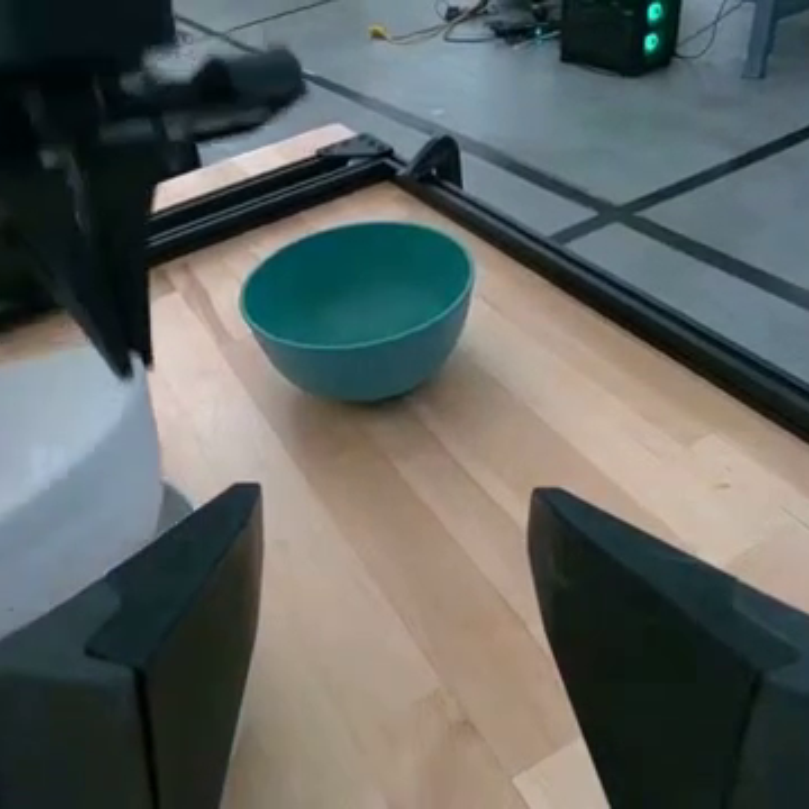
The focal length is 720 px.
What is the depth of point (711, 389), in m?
0.432
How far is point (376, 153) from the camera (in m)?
0.742
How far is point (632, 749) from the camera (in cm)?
7.8
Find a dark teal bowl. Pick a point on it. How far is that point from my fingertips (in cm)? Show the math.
Where the fingertips would meet: at (405, 526), depth ≈ 10.9 cm
Dark teal bowl: at (356, 308), depth ≈ 53.4 cm
Forward = object depth - fingertip depth = 53.4 - 10.9 = 42.5 cm
Right of the fingertips ≈ 0.5 cm
Down from the fingertips ≈ -8.8 cm
Distance = sqrt(forward^2 + right^2 + down^2) = sqrt(42.5^2 + 0.5^2 + (-8.8)^2) = 43.4 cm
